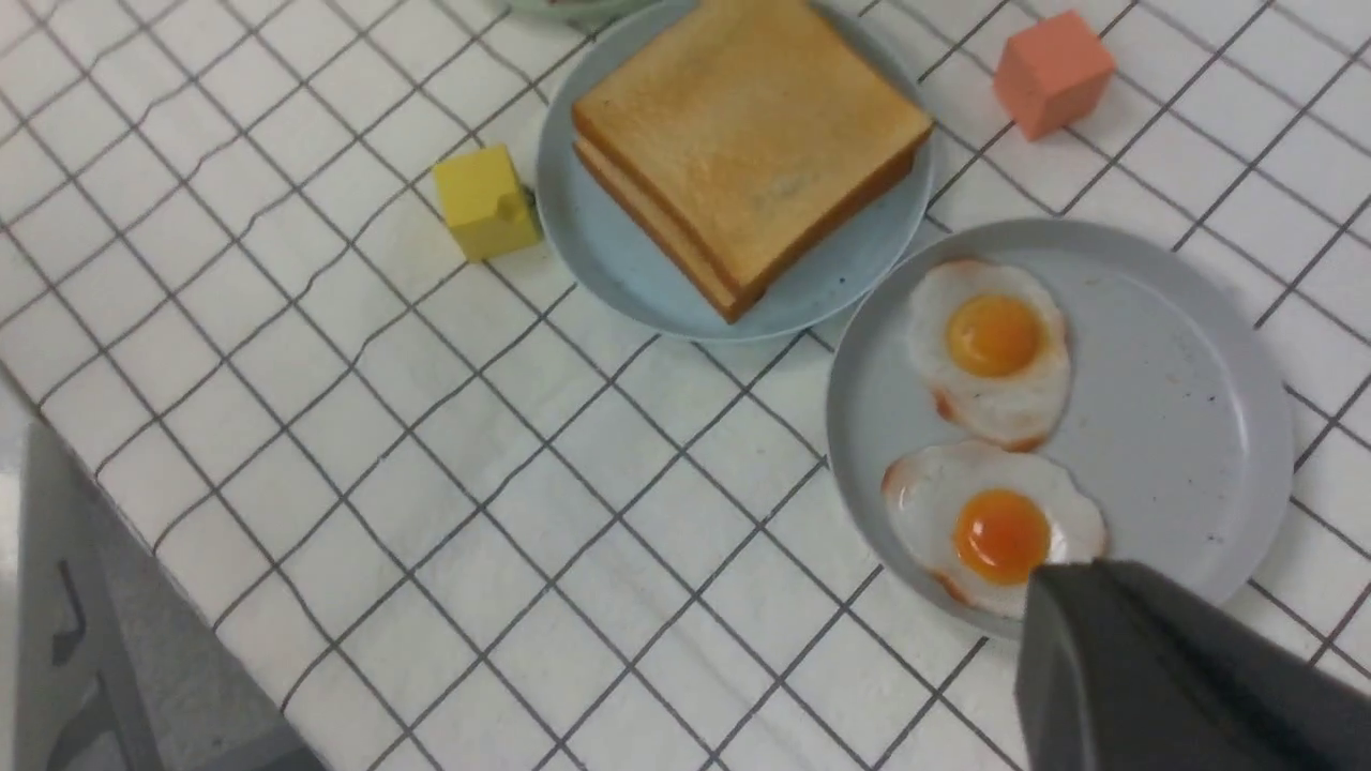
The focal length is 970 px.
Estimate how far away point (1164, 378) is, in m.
0.423
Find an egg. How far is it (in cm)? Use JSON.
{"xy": [992, 515], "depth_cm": 40.2}
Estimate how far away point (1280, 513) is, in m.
0.386
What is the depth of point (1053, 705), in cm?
8.8
